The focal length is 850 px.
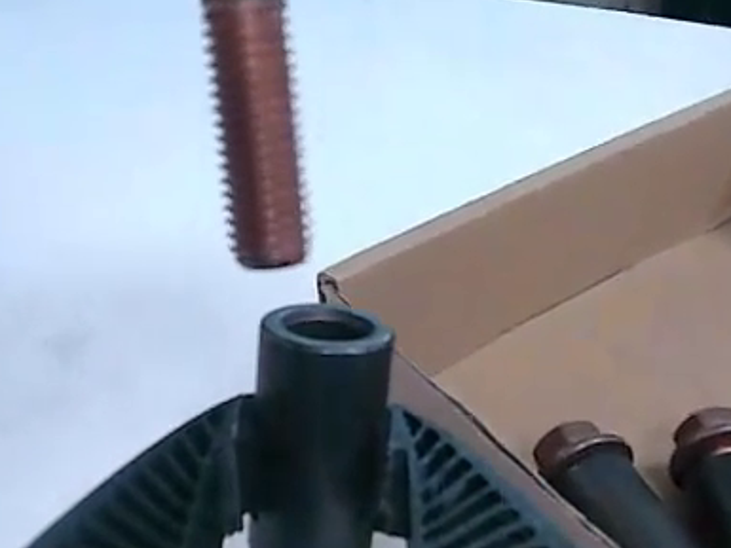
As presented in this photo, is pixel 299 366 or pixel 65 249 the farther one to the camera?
pixel 65 249

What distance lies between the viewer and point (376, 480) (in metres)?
0.12

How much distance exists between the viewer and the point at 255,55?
0.09 meters

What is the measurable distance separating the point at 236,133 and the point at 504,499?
0.05m

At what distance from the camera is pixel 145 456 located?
11.0cm

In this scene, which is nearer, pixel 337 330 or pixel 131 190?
pixel 337 330

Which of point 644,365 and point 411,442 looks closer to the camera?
point 411,442

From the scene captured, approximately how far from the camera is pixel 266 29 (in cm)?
8.9

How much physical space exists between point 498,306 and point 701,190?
0.08 meters

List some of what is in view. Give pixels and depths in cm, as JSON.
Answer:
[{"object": "box", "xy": [568, 247], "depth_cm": 23.7}, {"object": "sleeve", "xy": [323, 408], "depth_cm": 11.5}]

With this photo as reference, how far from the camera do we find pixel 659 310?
9.36 inches

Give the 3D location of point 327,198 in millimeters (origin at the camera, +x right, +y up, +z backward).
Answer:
(-13, 26, -289)

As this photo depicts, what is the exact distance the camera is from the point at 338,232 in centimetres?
26.8

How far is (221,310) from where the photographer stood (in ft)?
0.77

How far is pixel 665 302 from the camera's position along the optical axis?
0.790ft

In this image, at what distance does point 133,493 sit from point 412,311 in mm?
117

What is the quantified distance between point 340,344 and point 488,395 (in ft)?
0.36

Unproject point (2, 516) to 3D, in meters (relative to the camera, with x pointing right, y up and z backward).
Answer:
(-0.077, -0.052, -0.179)
